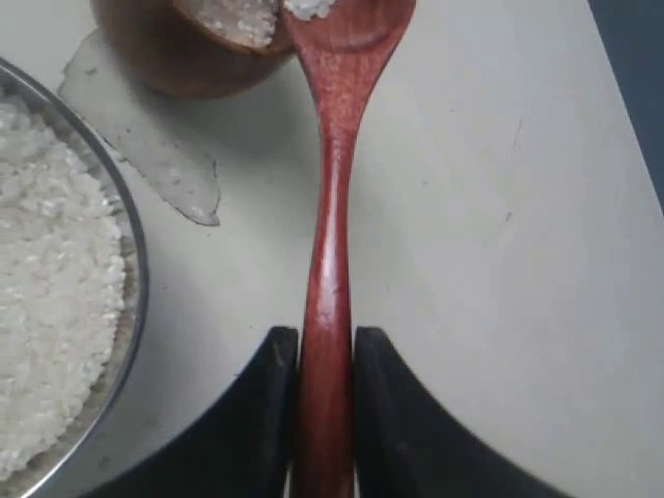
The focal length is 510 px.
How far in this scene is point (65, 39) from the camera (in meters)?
0.205

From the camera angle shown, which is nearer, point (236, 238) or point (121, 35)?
point (121, 35)

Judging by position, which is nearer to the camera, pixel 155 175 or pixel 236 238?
pixel 155 175

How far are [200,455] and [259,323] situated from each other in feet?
0.621

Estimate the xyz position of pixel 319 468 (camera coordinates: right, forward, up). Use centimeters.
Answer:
(-0.2, 9.5, -4.4)

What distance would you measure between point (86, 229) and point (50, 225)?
0.010 m

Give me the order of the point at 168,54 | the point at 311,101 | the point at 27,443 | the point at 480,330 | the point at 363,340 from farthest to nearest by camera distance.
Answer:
1. the point at 480,330
2. the point at 311,101
3. the point at 168,54
4. the point at 27,443
5. the point at 363,340

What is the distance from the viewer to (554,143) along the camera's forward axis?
393mm

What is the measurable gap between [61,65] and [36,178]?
0.231 ft

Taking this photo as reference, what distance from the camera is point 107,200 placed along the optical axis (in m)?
0.162

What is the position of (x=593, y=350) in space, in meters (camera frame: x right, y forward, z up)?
(0.218, 0.428, -0.102)

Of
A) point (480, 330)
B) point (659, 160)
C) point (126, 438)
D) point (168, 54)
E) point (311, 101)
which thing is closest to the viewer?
point (168, 54)

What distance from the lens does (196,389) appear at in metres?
0.237

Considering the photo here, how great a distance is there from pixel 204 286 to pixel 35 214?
9.3 centimetres

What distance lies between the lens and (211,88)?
0.191m

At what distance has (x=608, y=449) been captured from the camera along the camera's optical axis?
444 millimetres

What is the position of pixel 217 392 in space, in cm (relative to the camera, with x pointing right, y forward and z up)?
(-5.4, 24.3, -7.8)

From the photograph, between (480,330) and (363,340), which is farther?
(480,330)

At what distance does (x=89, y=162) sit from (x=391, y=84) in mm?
192

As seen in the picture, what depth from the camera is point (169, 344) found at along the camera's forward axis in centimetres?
23.0

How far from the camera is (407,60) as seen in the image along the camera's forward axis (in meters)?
0.308

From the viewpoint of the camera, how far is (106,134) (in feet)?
0.697

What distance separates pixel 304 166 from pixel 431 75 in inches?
4.36
